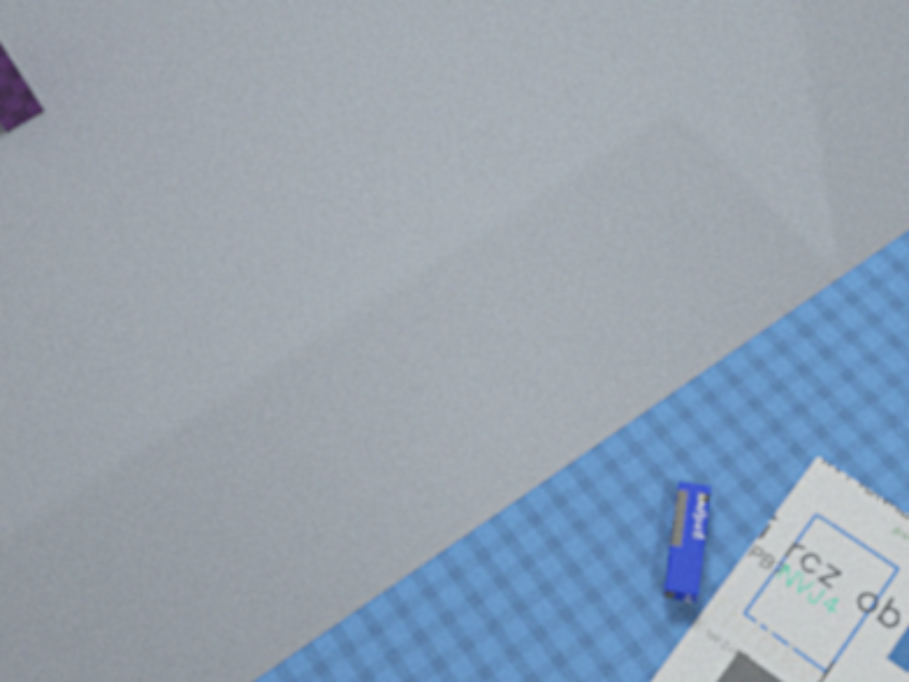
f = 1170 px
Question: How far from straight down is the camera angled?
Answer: Roughly 27°

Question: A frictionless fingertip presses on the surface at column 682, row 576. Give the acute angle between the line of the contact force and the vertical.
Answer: Roughly 0°

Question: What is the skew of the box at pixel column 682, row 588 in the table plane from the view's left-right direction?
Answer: Roughly 79°

